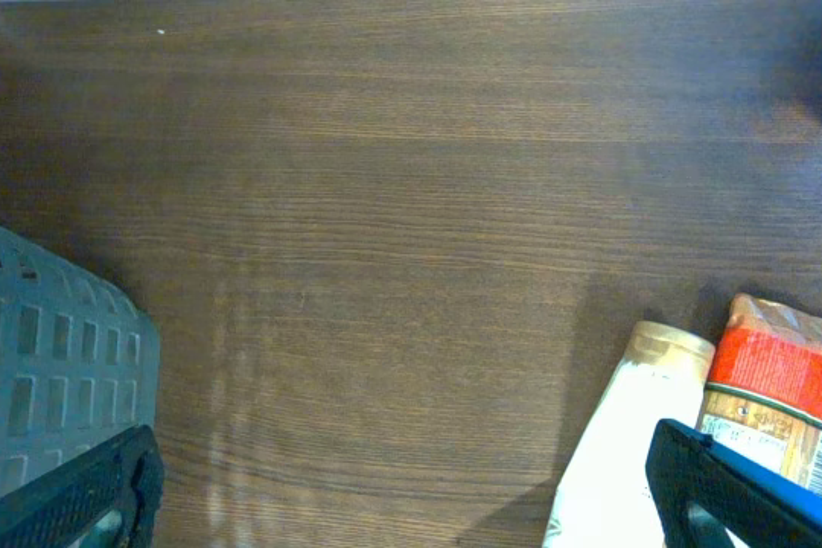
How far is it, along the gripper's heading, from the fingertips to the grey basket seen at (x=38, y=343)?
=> 13 cm.
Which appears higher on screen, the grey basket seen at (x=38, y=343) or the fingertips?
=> The grey basket seen at (x=38, y=343).
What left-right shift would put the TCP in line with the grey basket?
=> 18 cm left.
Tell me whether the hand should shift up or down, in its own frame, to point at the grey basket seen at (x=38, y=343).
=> Down.
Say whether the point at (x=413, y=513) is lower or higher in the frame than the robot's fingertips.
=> Lower.
